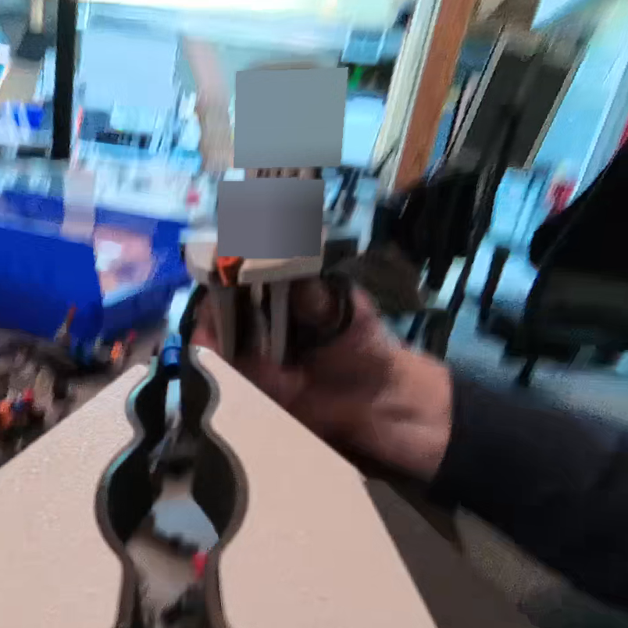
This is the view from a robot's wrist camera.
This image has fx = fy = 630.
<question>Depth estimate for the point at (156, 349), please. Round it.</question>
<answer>58 cm</answer>
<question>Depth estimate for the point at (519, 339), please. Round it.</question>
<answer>210 cm</answer>
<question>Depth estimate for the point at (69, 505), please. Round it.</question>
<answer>8 cm</answer>
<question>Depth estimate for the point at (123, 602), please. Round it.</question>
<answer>7 cm</answer>
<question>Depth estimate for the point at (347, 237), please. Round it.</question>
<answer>32 cm</answer>
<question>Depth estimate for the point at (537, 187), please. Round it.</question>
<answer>576 cm</answer>
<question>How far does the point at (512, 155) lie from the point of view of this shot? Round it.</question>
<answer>193 cm</answer>
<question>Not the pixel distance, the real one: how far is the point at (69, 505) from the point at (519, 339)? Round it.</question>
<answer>211 cm</answer>
